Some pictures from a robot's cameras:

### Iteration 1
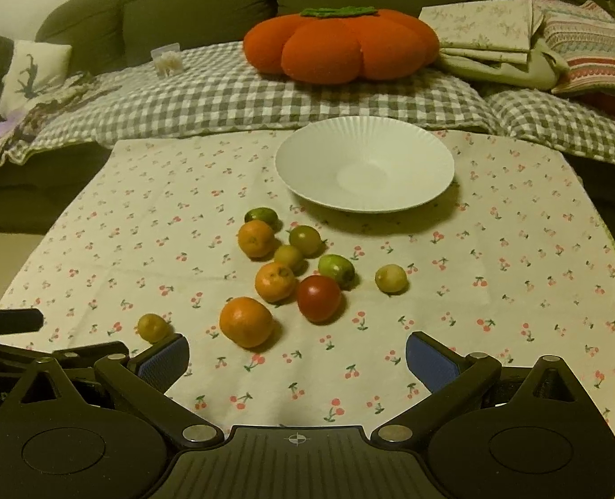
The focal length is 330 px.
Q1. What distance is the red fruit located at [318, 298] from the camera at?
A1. About 26.8 centimetres

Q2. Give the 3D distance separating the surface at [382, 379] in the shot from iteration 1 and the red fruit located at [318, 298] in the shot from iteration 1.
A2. About 8.2 centimetres


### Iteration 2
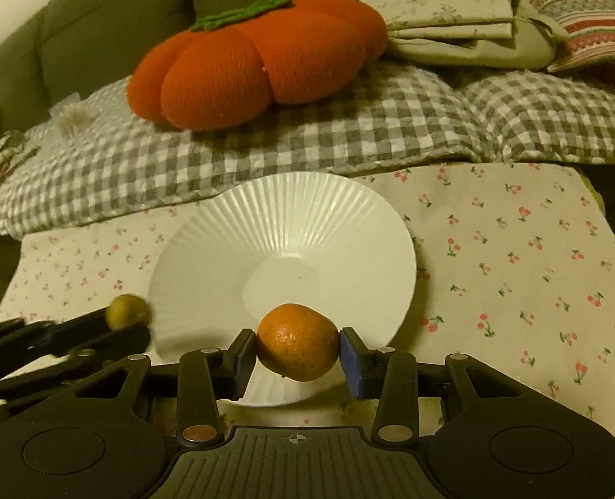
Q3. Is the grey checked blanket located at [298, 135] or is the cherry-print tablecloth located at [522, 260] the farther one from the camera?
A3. The grey checked blanket

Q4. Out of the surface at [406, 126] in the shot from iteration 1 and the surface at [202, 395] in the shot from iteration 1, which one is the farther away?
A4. The surface at [406, 126] in the shot from iteration 1

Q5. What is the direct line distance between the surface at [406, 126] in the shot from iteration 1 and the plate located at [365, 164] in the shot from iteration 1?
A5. About 8.4 centimetres


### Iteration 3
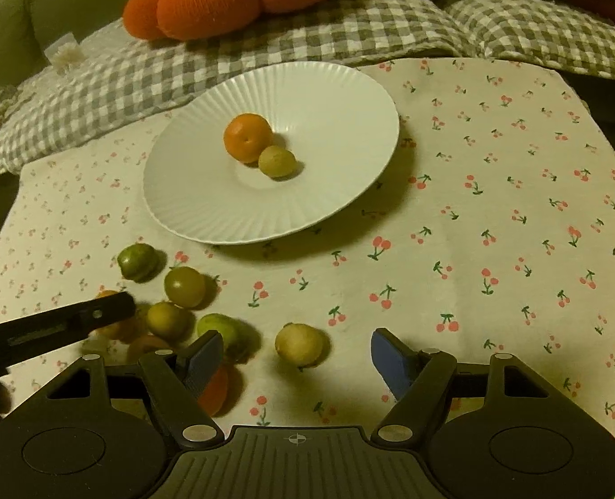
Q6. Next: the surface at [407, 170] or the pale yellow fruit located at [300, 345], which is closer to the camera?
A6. The pale yellow fruit located at [300, 345]

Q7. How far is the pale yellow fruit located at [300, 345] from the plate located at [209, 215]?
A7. About 11.9 centimetres

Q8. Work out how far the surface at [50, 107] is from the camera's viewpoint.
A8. About 39.0 centimetres

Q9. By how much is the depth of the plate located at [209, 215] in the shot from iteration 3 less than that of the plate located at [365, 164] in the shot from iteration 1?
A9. 19.1 centimetres

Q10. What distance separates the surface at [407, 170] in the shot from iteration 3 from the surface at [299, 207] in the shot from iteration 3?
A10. About 9.6 centimetres


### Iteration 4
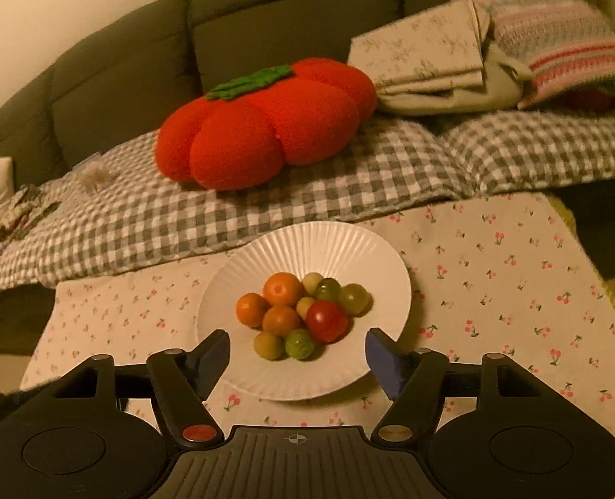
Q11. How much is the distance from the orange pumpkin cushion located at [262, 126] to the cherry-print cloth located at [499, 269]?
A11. About 33.0 centimetres

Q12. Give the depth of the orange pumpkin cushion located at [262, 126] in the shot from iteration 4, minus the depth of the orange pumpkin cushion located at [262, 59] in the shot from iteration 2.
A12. 9.5 centimetres

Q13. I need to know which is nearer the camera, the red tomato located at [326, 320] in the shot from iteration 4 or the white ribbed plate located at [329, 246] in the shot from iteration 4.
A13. The red tomato

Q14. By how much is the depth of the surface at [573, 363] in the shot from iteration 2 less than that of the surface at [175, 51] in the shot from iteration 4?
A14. 60.2 centimetres

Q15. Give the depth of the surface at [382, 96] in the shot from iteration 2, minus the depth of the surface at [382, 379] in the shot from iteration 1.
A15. 13.5 centimetres

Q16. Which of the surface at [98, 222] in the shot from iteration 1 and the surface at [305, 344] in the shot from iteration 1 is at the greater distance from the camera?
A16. The surface at [98, 222] in the shot from iteration 1

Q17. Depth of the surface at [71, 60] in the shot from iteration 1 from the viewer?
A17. About 90.4 centimetres

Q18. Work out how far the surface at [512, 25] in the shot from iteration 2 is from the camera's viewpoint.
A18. About 32.9 centimetres

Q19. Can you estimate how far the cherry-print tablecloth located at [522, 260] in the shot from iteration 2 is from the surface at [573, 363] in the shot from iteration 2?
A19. About 10.2 centimetres

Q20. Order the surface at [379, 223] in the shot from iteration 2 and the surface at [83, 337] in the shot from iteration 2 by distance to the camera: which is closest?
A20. The surface at [83, 337] in the shot from iteration 2

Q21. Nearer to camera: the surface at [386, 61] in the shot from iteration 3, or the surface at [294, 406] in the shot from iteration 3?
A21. The surface at [294, 406] in the shot from iteration 3

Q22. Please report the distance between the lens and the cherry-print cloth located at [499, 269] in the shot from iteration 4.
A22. About 32.2 centimetres

